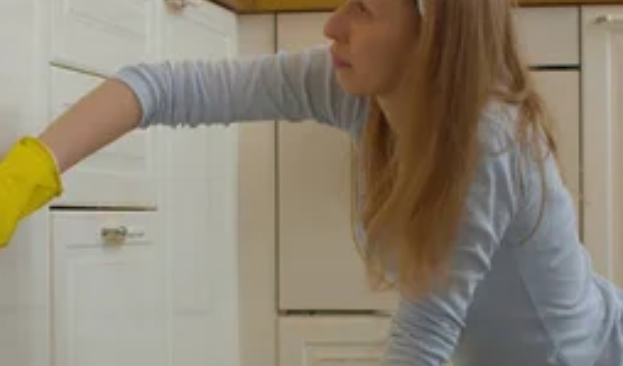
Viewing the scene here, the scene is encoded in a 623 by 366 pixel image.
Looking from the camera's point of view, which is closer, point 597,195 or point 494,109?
point 494,109

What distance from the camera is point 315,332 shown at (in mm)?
3717

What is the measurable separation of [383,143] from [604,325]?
16.1 inches

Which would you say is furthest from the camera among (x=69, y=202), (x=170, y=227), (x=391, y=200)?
(x=170, y=227)

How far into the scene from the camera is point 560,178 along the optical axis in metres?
2.24

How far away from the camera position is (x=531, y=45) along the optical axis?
369 cm

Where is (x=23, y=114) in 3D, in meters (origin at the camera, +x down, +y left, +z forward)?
(-0.09, 0.39, 2.40)

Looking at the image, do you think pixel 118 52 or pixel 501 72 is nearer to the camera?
pixel 501 72

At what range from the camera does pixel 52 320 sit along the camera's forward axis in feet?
8.27

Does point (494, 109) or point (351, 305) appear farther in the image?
point (351, 305)

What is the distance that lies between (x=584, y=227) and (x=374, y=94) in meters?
1.63

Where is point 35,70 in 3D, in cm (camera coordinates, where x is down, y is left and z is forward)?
(-16, 39, 246)

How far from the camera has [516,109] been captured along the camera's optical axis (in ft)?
6.90

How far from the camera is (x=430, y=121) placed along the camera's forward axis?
203cm

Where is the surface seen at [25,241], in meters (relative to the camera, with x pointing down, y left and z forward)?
(0.08, 0.39, 2.39)

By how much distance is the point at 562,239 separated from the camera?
2220 millimetres

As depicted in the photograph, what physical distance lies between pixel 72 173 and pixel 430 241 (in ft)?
2.64

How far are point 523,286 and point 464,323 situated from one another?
0.09 meters

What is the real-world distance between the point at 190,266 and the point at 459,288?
4.46ft

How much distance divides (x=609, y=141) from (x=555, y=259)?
1.55m

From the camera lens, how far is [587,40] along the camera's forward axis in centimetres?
369

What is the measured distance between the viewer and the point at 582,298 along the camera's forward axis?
229cm

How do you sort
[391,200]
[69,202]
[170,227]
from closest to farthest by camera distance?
1. [391,200]
2. [69,202]
3. [170,227]
